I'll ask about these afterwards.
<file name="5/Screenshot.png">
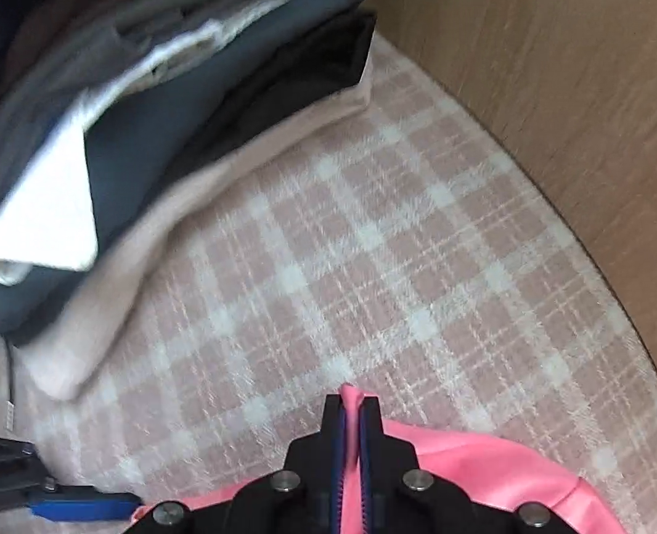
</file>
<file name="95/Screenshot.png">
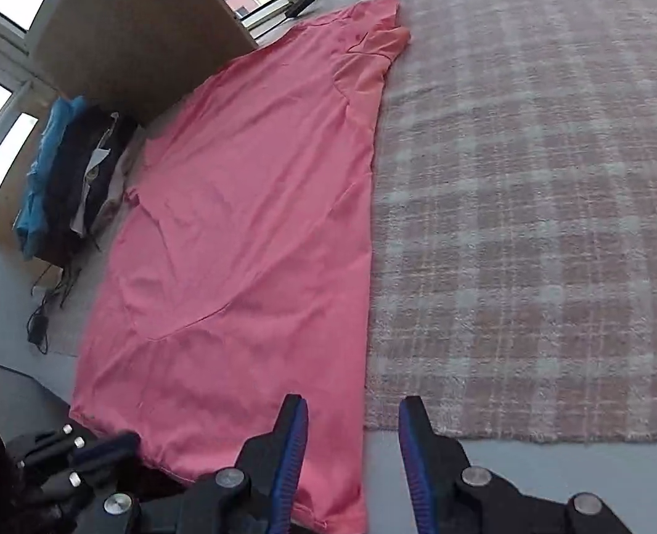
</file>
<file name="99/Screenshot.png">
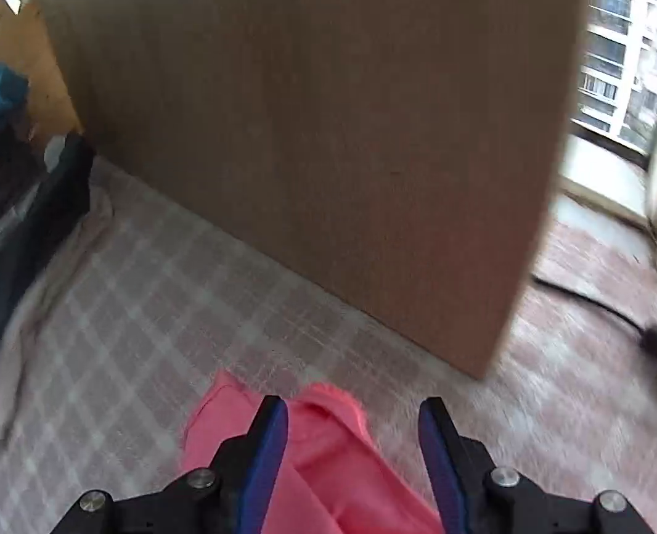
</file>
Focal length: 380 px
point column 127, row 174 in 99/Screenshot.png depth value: 34.6 centimetres
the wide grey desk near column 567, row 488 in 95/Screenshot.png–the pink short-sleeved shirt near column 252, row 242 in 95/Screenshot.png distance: 28.1 centimetres
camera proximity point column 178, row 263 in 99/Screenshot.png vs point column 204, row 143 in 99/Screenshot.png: Point column 204, row 143 in 99/Screenshot.png
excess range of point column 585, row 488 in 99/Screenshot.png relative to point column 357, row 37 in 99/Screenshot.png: 2.9 centimetres
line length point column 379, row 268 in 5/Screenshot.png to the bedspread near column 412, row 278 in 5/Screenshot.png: 1.4 centimetres
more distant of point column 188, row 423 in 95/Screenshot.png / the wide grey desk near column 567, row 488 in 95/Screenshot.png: Point column 188, row 423 in 95/Screenshot.png
